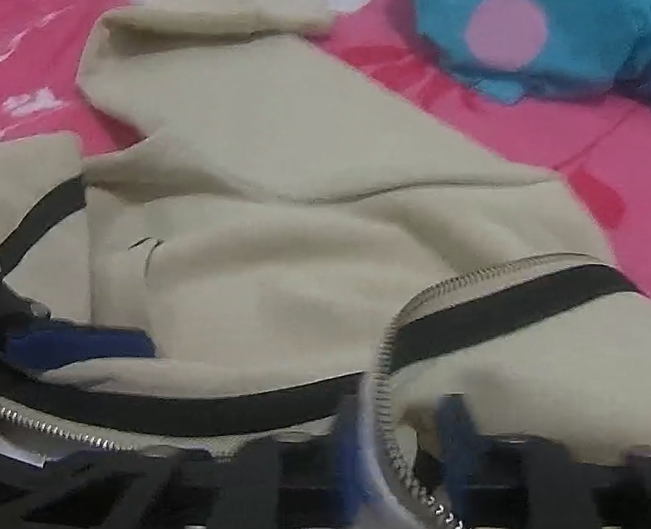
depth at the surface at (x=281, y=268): 298mm
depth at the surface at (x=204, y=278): 292mm
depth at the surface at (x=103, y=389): 210mm
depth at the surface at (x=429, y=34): 472mm
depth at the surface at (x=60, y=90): 425mm
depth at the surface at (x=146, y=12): 448mm
